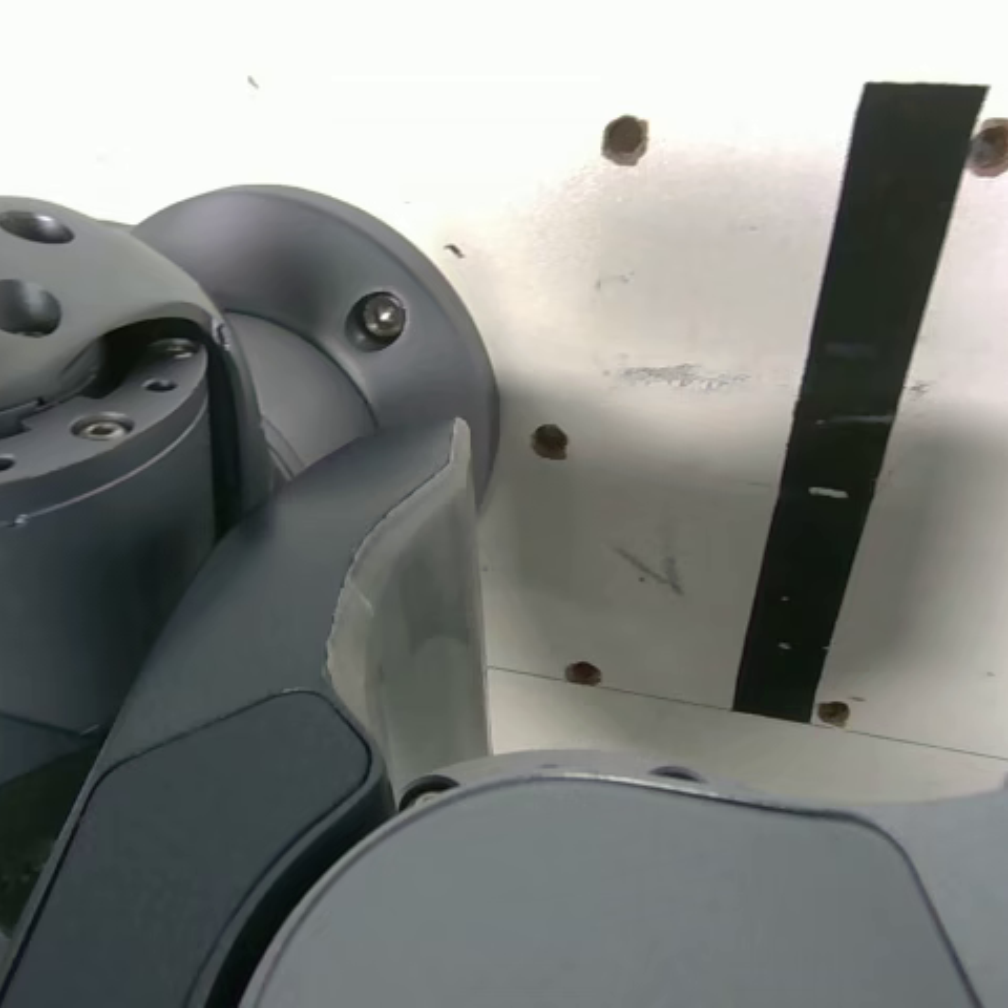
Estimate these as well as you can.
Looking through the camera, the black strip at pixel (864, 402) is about 6.7 inches away.
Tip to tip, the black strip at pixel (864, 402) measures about 5.8 inches.
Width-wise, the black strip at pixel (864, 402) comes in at 0.8 inches.
